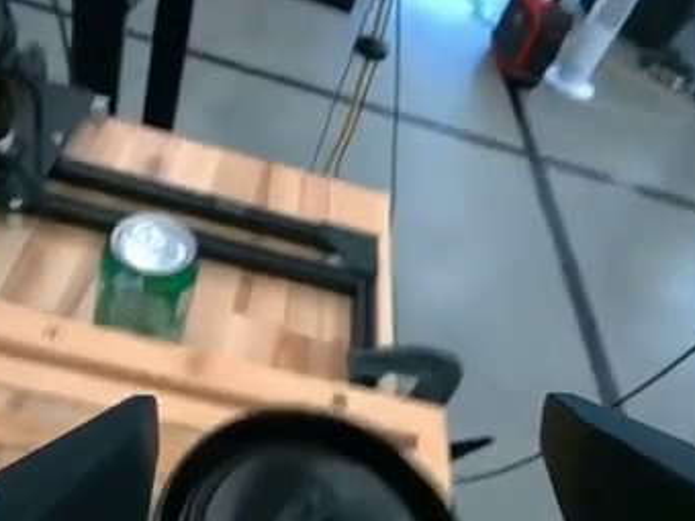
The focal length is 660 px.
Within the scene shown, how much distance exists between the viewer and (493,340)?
6.505ft

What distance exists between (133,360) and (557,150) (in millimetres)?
2971

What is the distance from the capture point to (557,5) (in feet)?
10.588

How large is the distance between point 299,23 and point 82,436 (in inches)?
127.27

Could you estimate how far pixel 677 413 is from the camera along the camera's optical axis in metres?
2.019

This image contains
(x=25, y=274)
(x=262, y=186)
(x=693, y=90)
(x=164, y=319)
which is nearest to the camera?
(x=164, y=319)

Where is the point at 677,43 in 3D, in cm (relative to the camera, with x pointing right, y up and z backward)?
(208.3, 136.8, -445.4)

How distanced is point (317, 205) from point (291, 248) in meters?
0.088

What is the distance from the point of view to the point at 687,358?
224.5 cm

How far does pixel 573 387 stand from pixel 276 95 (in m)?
1.497

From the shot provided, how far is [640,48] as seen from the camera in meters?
4.331

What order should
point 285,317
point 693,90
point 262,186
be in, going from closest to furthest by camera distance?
point 285,317
point 262,186
point 693,90

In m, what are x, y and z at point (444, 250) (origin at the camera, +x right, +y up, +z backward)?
(0.315, 0.031, -2.229)

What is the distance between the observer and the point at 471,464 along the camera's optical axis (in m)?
1.619

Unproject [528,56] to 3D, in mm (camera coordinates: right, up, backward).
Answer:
(859, 977, -3320)

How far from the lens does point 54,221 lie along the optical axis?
579 mm

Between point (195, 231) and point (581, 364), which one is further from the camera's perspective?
point (581, 364)

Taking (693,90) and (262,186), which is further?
(693,90)

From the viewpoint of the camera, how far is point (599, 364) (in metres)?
2.065

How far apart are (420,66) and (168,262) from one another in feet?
9.796

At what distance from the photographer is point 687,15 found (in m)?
4.187

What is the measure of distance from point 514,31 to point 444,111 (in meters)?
0.793
